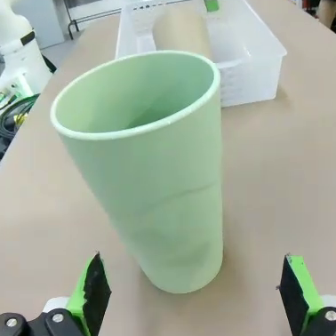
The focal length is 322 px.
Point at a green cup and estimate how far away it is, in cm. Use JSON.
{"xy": [150, 165], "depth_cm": 13.4}
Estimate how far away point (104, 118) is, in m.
0.19
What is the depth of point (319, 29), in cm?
59.6
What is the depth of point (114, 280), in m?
0.25
